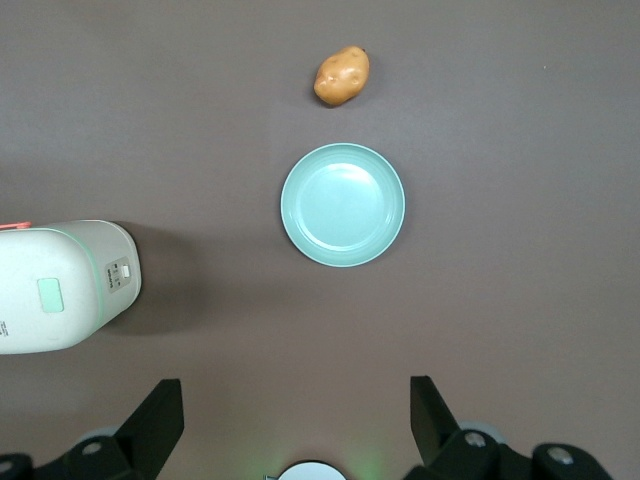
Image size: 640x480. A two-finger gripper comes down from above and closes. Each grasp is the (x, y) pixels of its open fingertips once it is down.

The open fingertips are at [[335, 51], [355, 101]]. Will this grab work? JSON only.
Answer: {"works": true}

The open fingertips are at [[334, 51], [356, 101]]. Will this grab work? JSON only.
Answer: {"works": true}

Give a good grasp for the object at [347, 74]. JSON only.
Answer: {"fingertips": [[328, 52], [355, 104]]}

